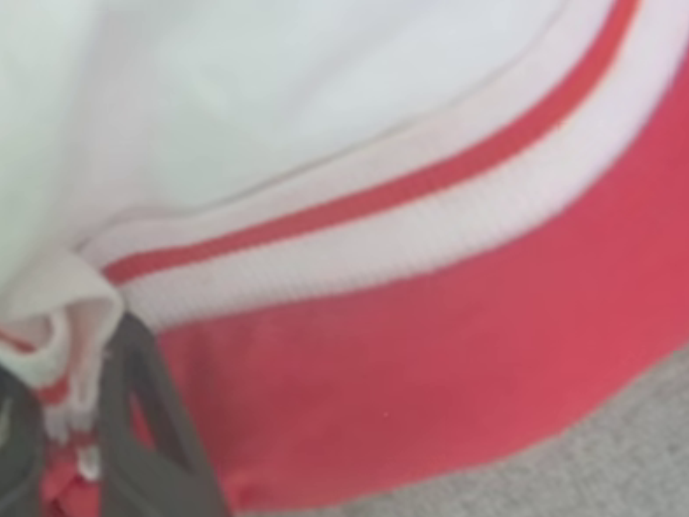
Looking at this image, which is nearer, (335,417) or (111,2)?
(111,2)

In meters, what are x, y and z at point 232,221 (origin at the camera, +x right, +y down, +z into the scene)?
(-0.014, -0.005, 0.108)

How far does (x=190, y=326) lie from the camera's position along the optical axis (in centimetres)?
10.9

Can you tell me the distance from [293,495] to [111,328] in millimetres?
38

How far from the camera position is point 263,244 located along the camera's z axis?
0.109 metres

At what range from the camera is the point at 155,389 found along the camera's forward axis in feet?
0.291

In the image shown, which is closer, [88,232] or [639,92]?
[88,232]

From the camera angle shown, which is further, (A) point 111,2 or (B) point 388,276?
(B) point 388,276

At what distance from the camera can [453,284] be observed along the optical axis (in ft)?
0.389

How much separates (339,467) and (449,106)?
0.049 meters

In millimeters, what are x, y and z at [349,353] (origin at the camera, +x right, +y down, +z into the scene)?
(0, 12, 116)

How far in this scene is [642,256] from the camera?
128 millimetres

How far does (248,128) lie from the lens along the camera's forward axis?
10.5 centimetres

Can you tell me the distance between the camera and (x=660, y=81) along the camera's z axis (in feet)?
0.400

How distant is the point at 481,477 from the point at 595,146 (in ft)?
0.160

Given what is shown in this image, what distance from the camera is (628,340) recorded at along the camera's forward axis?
0.133 m

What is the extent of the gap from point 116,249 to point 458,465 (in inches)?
2.29

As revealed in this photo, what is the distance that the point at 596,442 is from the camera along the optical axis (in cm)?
13.9

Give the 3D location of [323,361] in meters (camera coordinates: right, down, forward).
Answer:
(-0.003, 0.013, 0.115)
